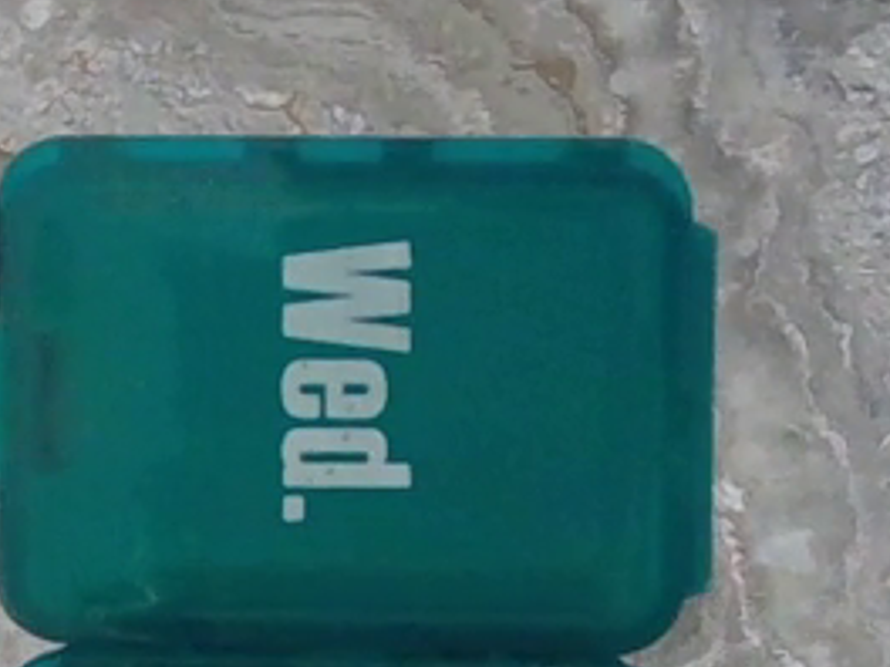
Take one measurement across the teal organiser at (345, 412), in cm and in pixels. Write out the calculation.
Actual size ≈ 3.3 cm
Edges: (35, 661), (621, 661)
Size in the image = 621 - 35 = 586 px
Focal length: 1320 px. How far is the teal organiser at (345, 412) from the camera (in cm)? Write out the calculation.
Distance = focal length * actual size / size in the image = 1320 * 3.3 / 586 = 7.4 cm
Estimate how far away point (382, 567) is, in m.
0.071
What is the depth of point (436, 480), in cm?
7.1
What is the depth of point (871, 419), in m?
0.229
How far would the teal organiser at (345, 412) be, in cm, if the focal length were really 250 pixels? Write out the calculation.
Distance = focal length * actual size / size in the image = 250 * 3.3 / 586 = 1.4 cm
